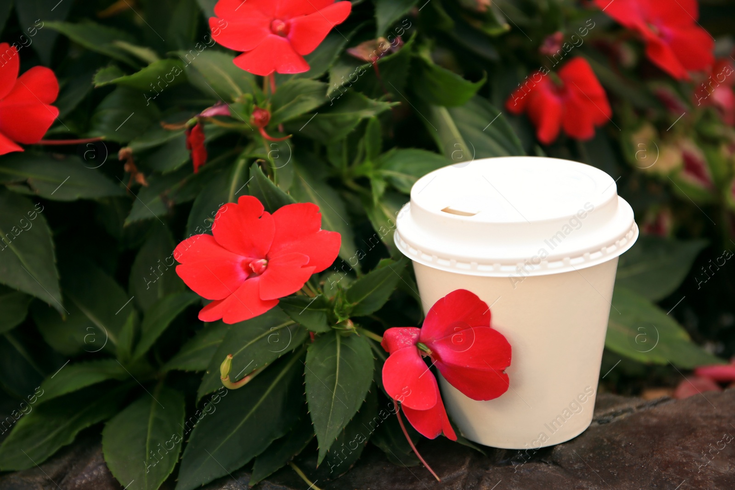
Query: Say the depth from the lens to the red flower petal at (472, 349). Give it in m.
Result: about 0.279 m
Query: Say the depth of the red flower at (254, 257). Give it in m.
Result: about 0.284 m
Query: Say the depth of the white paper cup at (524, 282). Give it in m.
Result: about 0.273 m
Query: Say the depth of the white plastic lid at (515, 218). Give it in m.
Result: about 0.270 m
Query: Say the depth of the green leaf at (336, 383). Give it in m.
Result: about 0.282 m
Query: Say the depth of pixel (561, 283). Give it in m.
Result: about 0.274 m
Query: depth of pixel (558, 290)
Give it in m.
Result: about 0.276 m
